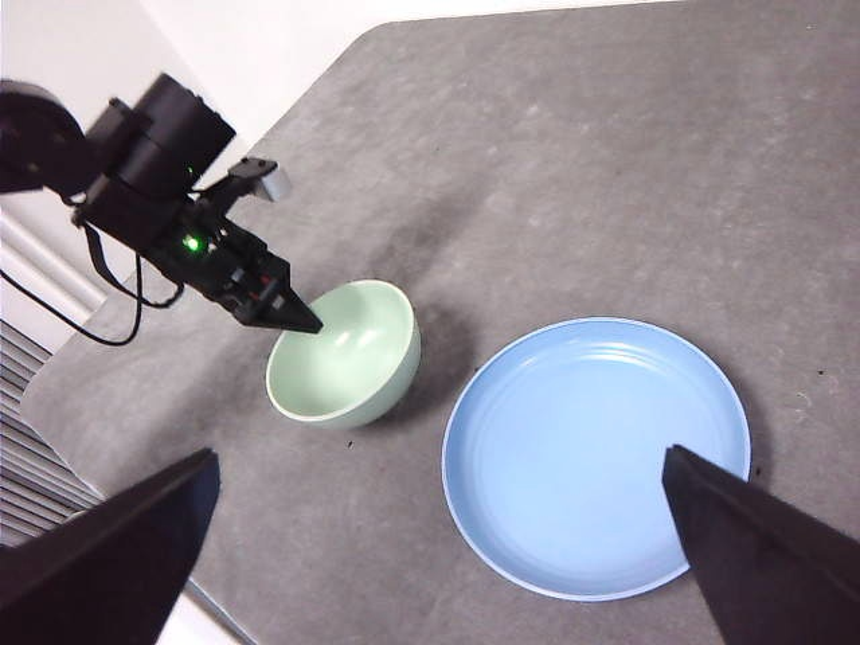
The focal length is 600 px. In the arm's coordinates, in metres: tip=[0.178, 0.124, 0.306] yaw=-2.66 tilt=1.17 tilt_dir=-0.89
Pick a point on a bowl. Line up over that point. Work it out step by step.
Bowl: pixel (344, 352)
Spot straight below the gripper: below the image
Gap right in the image ~ -0.200 m
Gap up in the image ~ 0.283 m
Image right, in the arm's axes = (cos(yaw), sin(yaw)) = (cos(-2.66), sin(-2.66)) = (-0.886, -0.463)
Image up, in the arm's axes = (-sin(yaw), cos(yaw)) = (0.463, -0.886)
Move = gap right * image right + gap up * image up = -0.200 * (-0.886, -0.463) + 0.283 * (0.463, -0.886) = (0.308, -0.158) m
Target = tip + move = (0.178, 0.124) + (0.308, -0.158) = (0.486, -0.034) m
Distance to move = sqrt(0.308**2 + (-0.158)**2) = 0.346 m
Lined up before the move (within 0.02 m)? 0.346 >= 0.02, so no
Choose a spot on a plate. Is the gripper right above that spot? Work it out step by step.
Plate: pixel (598, 457)
Spot straight below the gripper: below the image
Gap right in the image ~ -0.006 m
Gap up in the image ~ 0.151 m
Image right, in the arm's axes = (cos(yaw), sin(yaw)) = (cos(-2.66), sin(-2.66)) = (-0.886, -0.463)
Image up, in the arm's axes = (-sin(yaw), cos(yaw)) = (0.463, -0.886)
Move = gap right * image right + gap up * image up = -0.006 * (-0.886, -0.463) + 0.151 * (0.463, -0.886) = (0.075, -0.131) m
Target = tip + move = (0.178, 0.124) + (0.075, -0.131) = (0.253, -0.007) m
Distance to move = sqrt(0.075**2 + (-0.131)**2) = 0.151 m
Lined up (within 0.02 m)? 0.151 >= 0.02, so no
